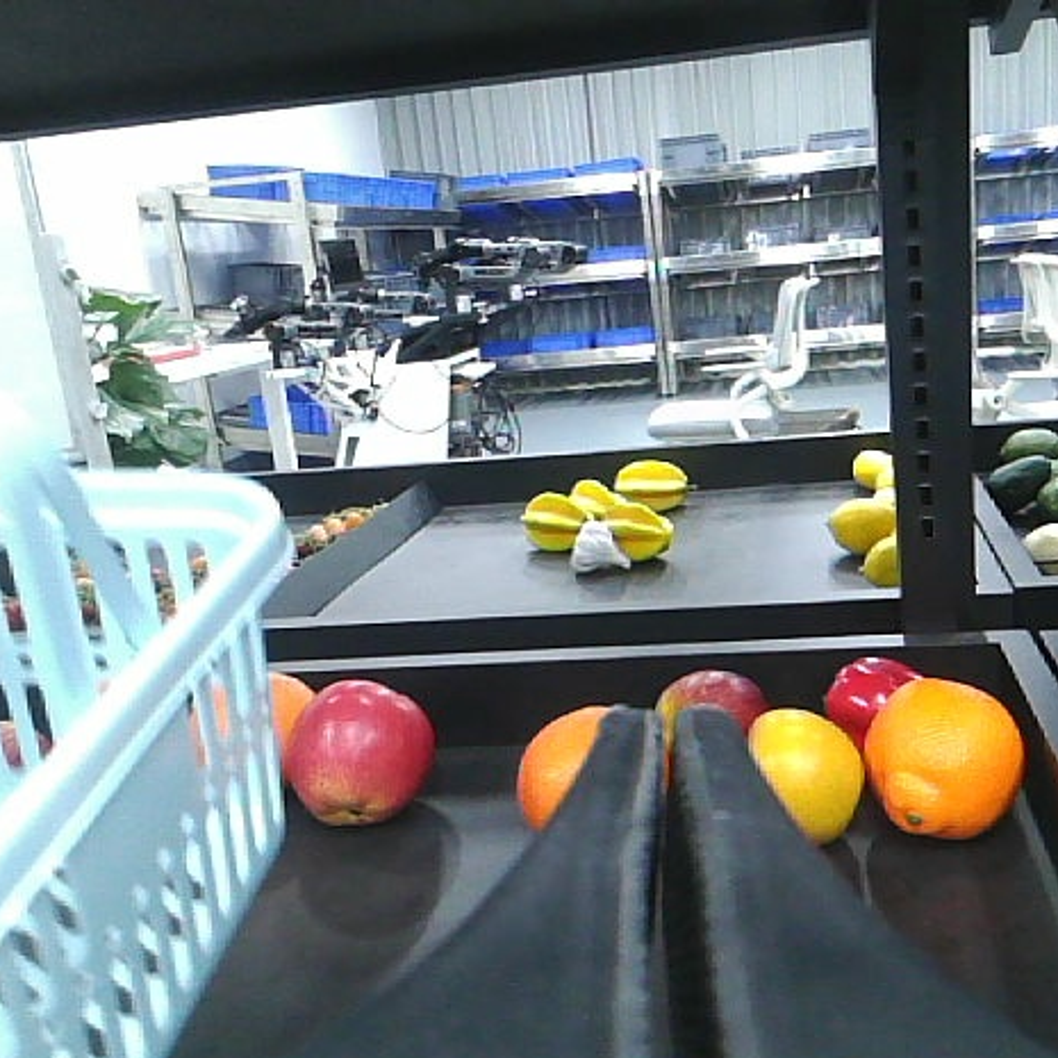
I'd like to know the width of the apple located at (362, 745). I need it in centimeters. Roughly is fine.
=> 9 cm
